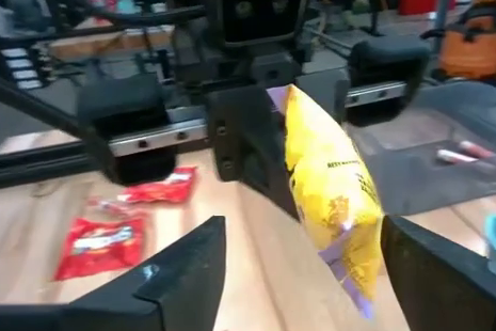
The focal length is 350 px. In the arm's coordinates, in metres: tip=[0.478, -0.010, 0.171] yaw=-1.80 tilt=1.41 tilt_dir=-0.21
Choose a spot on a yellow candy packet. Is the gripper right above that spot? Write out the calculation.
Yellow candy packet: pixel (331, 182)
Spot straight below the gripper: (315, 233)
Error right in the image ≈ 0.006 m
Error up in the image ≈ 0.000 m
Image right, in the arm's axes = (cos(yaw), sin(yaw)) = (cos(-1.80), sin(-1.80)) = (-0.227, -0.974)
Image up, in the arm's axes = (-sin(yaw), cos(yaw)) = (0.974, -0.227)
Move = error right × image right + error up × image up = 0.006 × (-0.227, -0.974) + 0.000 × (0.974, -0.227) = (-0.001, -0.006) m
Goal = tip + move = (0.478, -0.010) + (-0.001, -0.006) = (0.477, -0.016) m
Length of the move = √((-0.001)² + (-0.006)²) = 0.006 m
Lined up (within 0.02 m)? 0.006 < 0.02, so yes
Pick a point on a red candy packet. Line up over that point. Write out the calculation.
Red candy packet: pixel (170, 191)
Spot straight below the gripper: (315, 233)
Error right in the image ≈ -0.164 m
Error up in the image ≈ 0.274 m
Image right, in the arm's axes = (cos(yaw), sin(yaw)) = (cos(-1.80), sin(-1.80)) = (-0.227, -0.974)
Image up, in the arm's axes = (-sin(yaw), cos(yaw)) = (0.974, -0.227)
Move = error right × image right + error up × image up = -0.164 × (-0.227, -0.974) + 0.274 × (0.974, -0.227) = (0.304, 0.098) m
Goal = tip + move = (0.478, -0.010) + (0.304, 0.098) = (0.782, 0.088) m
Length of the move = √(0.304² + 0.098²) = 0.319 m
Already lined up (within 0.02 m)? 0.319 ≥ 0.02, so no
